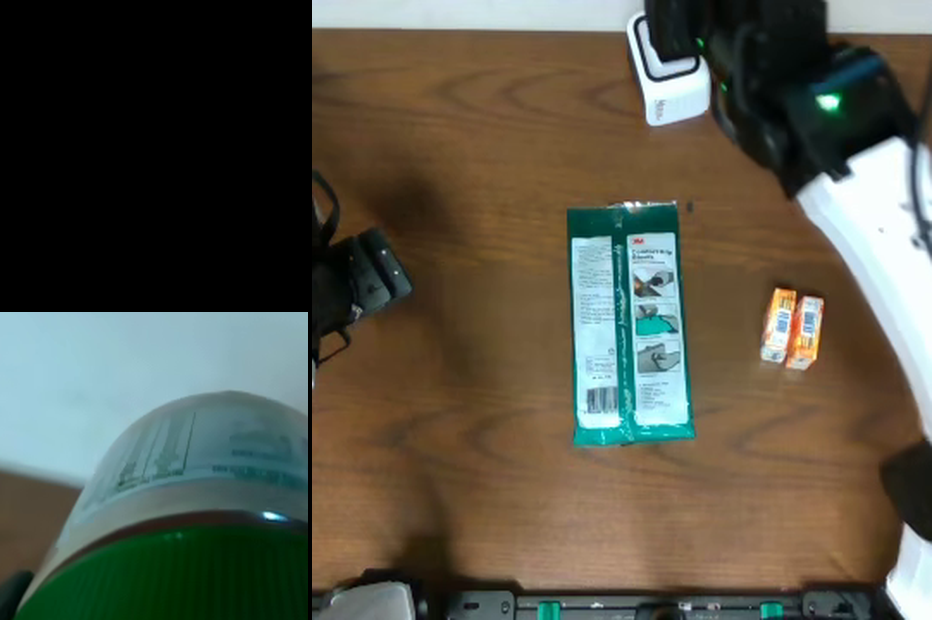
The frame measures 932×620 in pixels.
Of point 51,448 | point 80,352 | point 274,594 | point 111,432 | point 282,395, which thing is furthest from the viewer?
point 51,448

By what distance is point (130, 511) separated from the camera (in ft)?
0.255

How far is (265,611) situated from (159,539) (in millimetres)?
18

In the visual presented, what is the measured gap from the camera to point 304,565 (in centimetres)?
6.5

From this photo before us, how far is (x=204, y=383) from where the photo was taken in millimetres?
406

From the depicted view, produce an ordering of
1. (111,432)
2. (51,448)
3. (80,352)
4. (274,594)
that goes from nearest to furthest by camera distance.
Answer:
(274,594) → (80,352) → (111,432) → (51,448)

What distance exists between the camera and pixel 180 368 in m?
0.401

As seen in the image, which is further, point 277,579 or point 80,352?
point 80,352

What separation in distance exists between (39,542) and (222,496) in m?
0.498

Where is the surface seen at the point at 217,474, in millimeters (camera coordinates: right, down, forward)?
(10, 1, 80)

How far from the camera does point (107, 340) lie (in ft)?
1.320

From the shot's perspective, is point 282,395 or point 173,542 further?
point 282,395

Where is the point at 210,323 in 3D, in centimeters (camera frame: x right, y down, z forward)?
(4.1, -10.4, 35.6)

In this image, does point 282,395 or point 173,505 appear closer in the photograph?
point 173,505

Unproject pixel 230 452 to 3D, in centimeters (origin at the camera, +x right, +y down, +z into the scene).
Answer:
(1.3, -0.2, 8.5)

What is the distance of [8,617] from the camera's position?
3.15 inches

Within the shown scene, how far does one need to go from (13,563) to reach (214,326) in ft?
1.072

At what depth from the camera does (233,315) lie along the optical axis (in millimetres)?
344

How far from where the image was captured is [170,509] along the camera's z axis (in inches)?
2.93

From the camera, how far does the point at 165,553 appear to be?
0.067 m

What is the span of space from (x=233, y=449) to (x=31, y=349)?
1.270ft

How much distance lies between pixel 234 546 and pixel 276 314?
0.979 feet

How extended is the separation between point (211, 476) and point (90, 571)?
2.4 centimetres
